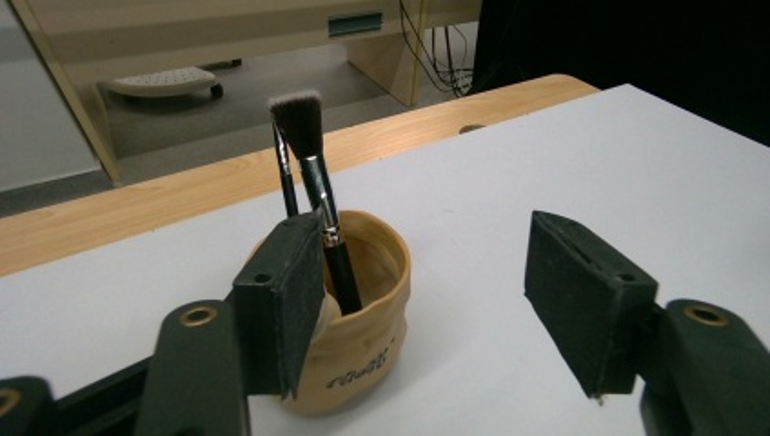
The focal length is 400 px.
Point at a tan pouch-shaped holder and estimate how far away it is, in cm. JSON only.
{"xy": [356, 342], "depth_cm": 17.1}
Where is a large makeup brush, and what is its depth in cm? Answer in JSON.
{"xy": [295, 108], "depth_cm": 17.8}
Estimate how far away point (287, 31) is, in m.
1.30
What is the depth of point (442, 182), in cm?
35.6
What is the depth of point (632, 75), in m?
1.10
